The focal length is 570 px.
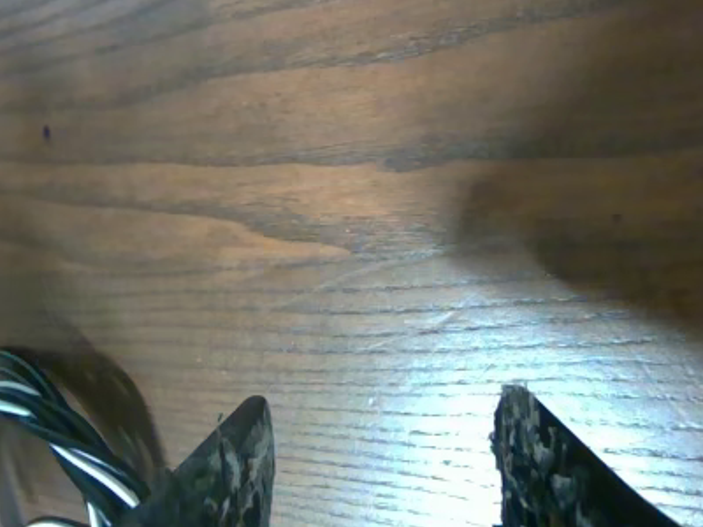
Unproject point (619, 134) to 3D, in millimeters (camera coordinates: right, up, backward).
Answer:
(54, 26, -113)

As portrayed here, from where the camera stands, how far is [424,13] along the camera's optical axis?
12.9cm

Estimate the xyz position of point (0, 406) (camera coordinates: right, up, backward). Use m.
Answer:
(-0.119, -0.049, -0.199)

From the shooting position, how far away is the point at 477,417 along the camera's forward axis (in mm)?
136

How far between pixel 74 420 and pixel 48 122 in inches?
4.05

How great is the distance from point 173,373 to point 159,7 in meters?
0.11

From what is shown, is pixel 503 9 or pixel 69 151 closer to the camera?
pixel 503 9

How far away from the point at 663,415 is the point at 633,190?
47 millimetres

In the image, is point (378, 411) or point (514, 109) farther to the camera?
point (378, 411)

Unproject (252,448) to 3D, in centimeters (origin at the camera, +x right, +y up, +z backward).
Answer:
(-1.6, -3.0, -9.3)

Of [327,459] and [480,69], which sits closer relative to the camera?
[480,69]

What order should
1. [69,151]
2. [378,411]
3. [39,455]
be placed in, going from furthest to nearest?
[39,455], [69,151], [378,411]

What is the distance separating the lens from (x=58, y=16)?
18.8 centimetres

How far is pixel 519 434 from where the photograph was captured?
0.08 meters

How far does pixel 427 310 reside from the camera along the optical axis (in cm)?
13.9

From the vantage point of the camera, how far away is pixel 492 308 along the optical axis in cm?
13.1

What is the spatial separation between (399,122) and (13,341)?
18.0cm

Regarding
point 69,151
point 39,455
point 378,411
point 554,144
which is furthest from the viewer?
point 39,455

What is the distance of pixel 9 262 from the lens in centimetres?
21.9

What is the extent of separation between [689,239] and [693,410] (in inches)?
1.37

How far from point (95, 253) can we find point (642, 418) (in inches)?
6.68

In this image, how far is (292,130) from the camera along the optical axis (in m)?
0.15

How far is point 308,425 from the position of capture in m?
0.16
